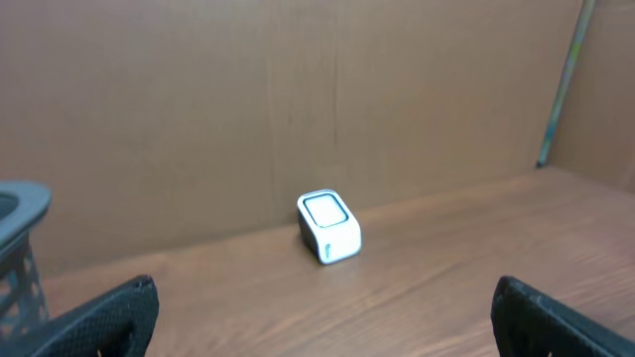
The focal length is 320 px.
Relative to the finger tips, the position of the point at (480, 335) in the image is lower.
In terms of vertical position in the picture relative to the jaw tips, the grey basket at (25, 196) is further up.
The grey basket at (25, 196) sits 293mm from the gripper's fingertips.
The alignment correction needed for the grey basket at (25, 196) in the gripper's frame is 241mm left and 56mm down.
